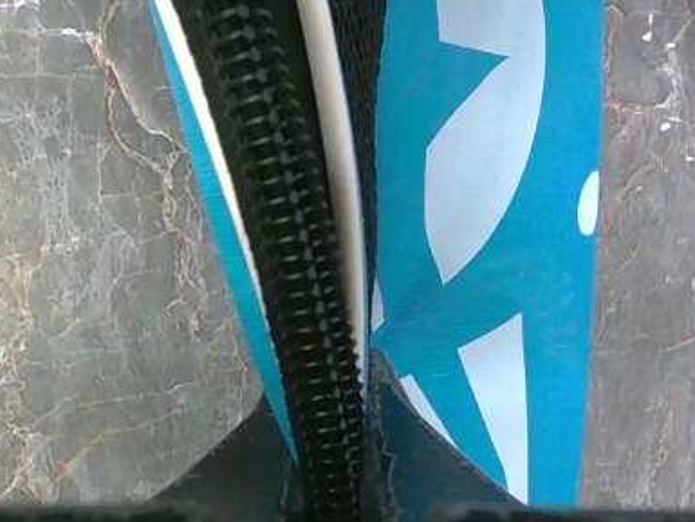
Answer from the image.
Query: Please report the distance between the lens and the surface at (266,497). Report lengths in cm.
Result: 7.9
Query: By how much does the camera's distance to the surface at (686,136) exceed its distance to the surface at (121,147) (cm)?
Result: 5.4
Query: Measure how far the surface at (363,484) and the surface at (121,147) are from each other. Report lengths in cm.
Result: 16.2
